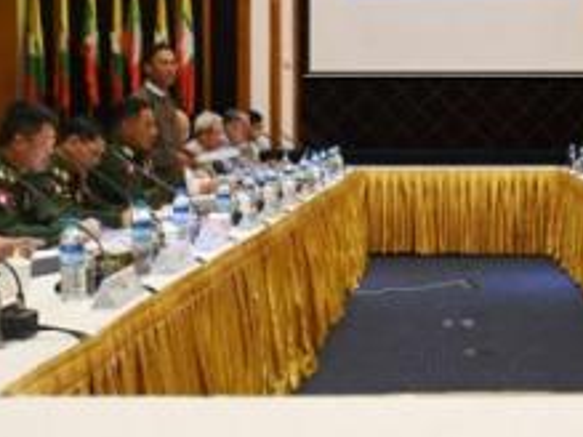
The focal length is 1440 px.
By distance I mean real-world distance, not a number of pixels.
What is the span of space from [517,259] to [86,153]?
4725 mm

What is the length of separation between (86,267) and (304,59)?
8299mm

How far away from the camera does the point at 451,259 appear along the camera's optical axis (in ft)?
29.9

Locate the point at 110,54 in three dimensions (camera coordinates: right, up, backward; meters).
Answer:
(-1.38, 1.26, -11.18)

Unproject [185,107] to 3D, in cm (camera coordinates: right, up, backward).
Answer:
(-81, 85, -1109)

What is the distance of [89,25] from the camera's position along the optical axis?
1115cm

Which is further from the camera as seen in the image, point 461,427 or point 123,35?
point 123,35

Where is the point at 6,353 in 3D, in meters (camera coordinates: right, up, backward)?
(-0.44, -0.21, -2.29)

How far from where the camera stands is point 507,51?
10.9 metres

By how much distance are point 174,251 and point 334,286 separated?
10.3 ft

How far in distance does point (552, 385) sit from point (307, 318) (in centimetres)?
109

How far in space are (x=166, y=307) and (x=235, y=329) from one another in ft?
3.11

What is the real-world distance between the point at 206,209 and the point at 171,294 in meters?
1.96

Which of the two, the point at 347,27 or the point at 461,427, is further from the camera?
the point at 347,27

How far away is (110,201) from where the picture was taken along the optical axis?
5.32m

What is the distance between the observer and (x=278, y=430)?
1698 mm

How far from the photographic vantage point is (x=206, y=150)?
7.92m

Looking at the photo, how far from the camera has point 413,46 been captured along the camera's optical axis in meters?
10.9

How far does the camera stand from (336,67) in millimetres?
11055

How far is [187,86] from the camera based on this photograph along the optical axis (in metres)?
11.1
